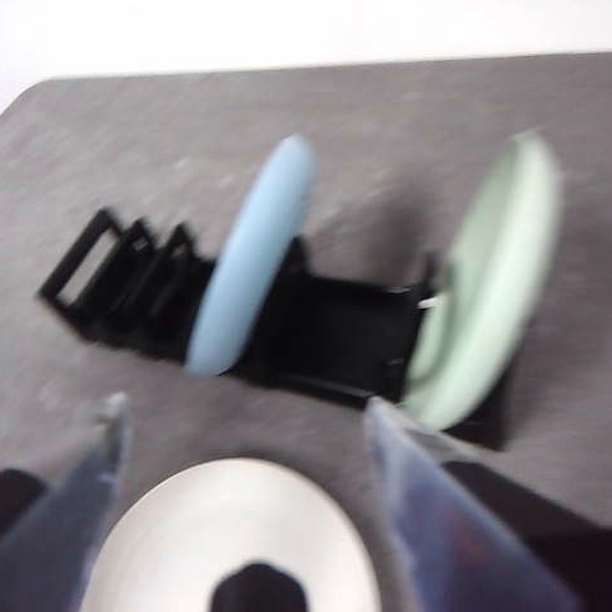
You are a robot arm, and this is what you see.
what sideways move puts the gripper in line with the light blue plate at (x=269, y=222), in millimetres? right 13 mm
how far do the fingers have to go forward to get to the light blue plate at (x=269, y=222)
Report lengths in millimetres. 225 mm
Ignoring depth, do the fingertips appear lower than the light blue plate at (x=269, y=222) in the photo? yes
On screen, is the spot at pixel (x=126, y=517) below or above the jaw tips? below
